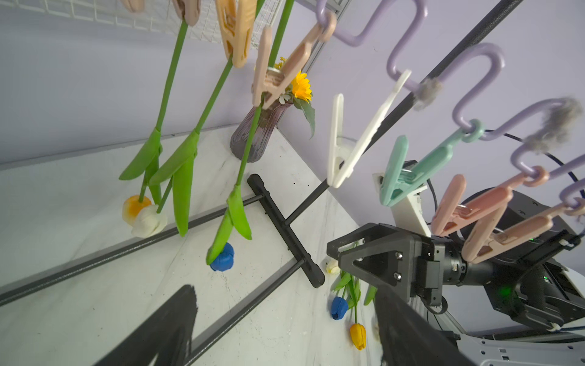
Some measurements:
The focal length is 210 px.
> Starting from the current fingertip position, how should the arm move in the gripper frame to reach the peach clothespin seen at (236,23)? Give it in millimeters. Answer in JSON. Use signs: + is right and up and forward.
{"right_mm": -33, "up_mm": 112, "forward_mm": 96}
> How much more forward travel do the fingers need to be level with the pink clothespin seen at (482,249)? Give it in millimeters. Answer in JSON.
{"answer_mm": 93}
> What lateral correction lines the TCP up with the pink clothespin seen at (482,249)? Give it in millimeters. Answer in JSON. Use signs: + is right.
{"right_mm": 198}
